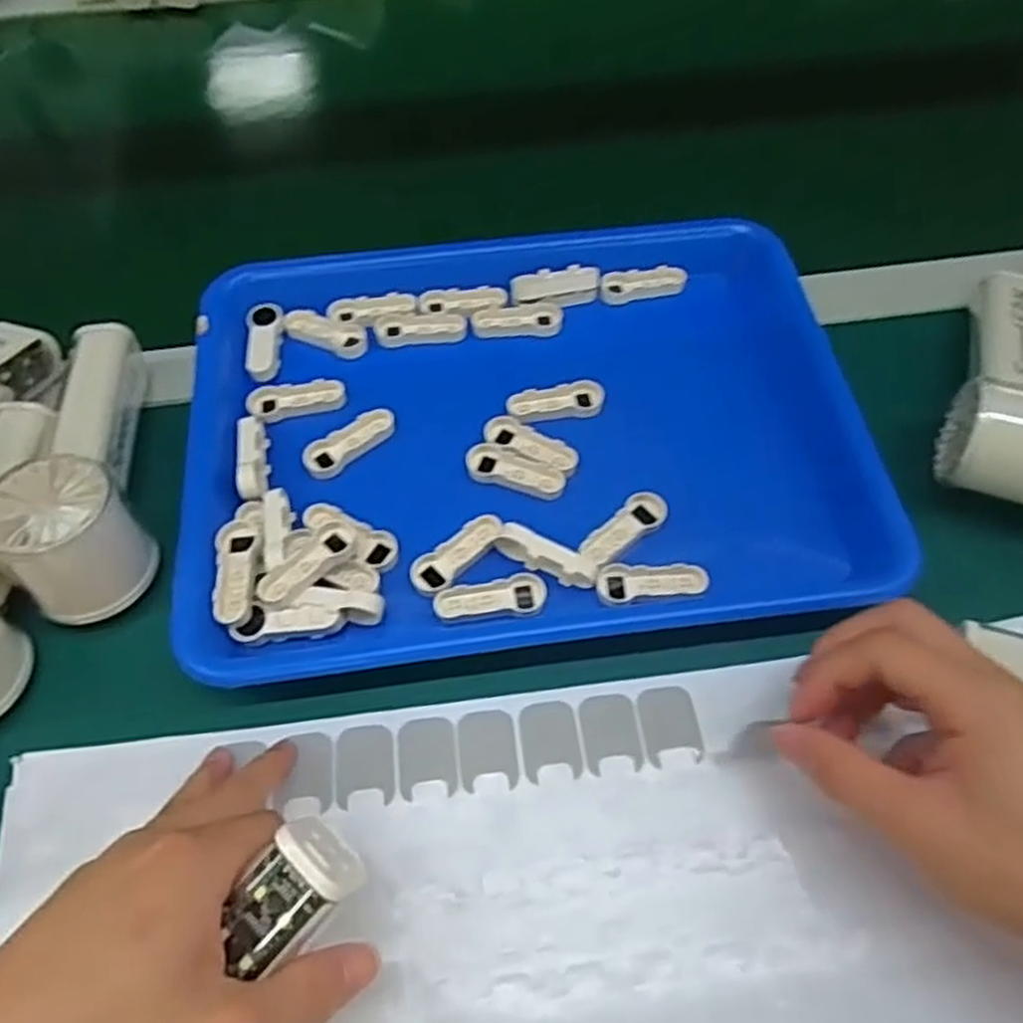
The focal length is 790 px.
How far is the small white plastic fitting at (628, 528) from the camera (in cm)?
38.2
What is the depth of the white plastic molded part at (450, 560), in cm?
37.9
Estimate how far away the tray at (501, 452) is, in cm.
41.0
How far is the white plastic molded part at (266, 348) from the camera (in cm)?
44.8
